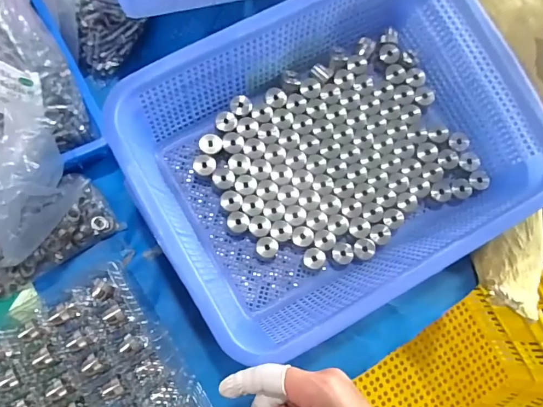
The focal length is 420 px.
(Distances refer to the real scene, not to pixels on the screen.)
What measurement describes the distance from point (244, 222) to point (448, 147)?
0.755 feet

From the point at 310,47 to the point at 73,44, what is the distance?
27.7 centimetres

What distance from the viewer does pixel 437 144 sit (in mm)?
476

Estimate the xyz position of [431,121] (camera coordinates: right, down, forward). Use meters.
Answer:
(0.175, -0.087, 0.503)

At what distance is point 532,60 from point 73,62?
20.02 inches

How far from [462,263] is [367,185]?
219mm

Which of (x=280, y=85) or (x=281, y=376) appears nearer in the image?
(x=281, y=376)

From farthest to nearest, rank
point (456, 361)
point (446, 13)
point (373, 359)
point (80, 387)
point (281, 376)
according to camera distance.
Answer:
point (456, 361) → point (373, 359) → point (446, 13) → point (80, 387) → point (281, 376)

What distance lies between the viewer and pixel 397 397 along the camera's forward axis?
970 mm

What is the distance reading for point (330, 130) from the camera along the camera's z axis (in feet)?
1.508

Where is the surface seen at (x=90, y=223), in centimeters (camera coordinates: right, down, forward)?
(-22.1, 2.6, 49.4)

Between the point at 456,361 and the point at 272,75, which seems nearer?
the point at 272,75

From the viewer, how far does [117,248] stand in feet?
1.682

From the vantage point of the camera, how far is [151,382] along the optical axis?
441 mm

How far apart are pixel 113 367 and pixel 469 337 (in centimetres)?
93.1

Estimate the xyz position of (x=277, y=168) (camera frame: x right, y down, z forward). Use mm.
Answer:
(4, -32, 438)

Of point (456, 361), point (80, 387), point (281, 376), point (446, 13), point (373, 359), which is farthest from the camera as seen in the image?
point (456, 361)

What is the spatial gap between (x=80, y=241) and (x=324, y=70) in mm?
340

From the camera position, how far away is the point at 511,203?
0.408 meters

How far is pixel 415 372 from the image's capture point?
994 millimetres

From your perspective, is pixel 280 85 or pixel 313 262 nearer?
pixel 313 262

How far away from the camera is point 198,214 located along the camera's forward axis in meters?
0.425

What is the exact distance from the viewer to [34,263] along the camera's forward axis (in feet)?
1.573
